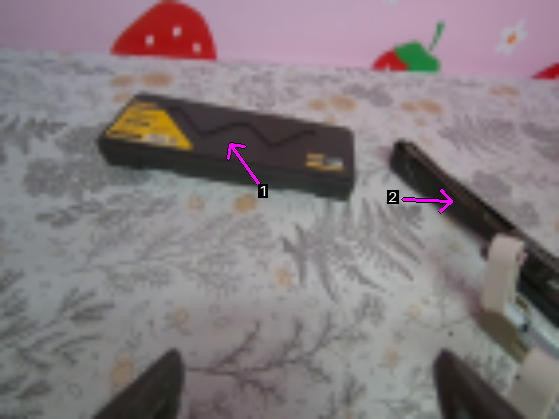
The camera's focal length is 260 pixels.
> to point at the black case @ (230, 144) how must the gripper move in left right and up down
That's 78 mm left and 25 mm up.
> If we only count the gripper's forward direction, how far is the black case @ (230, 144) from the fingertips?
The black case @ (230, 144): 205 mm.
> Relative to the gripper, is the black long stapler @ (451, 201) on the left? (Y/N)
N
